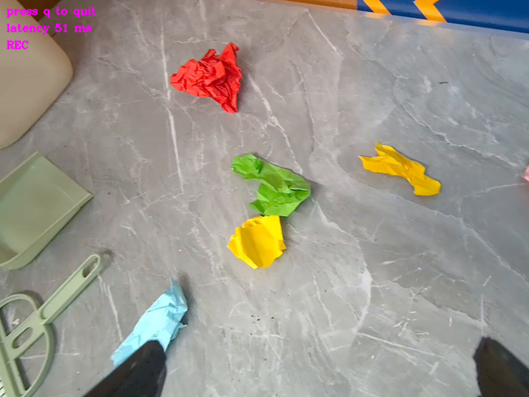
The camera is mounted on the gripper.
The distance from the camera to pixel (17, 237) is 17.5 inches.
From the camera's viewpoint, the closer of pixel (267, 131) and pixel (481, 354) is pixel (481, 354).
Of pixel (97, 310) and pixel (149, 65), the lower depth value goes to pixel (97, 310).
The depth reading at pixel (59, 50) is 21.1 inches.
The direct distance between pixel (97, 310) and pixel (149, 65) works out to 13.2 inches.
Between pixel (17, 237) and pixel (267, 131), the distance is 12.8 inches.
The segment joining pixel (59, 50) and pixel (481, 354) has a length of 25.1 inches.
